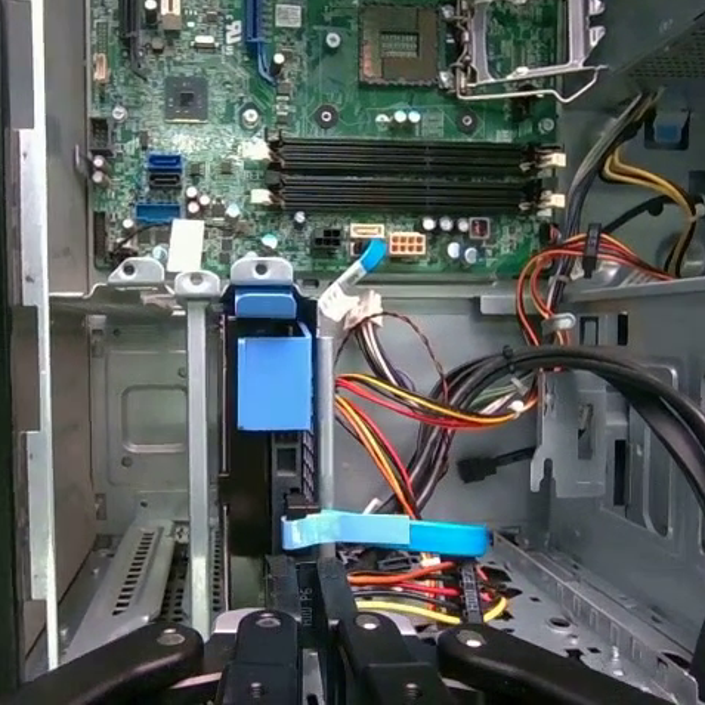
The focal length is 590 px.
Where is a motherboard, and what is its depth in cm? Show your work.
Pixel: (294, 127)
Edge pixels: (89, 135), (554, 135)
Span in the image = 554 − 89 = 465 px
Real span ≈ 24.4 cm
Depth = focal length × real span ÷ span in the image = 590 × 24.4 ÷ 465 = 31.0 cm
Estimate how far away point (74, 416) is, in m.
0.28
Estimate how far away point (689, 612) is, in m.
0.23
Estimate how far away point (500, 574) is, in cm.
28.8
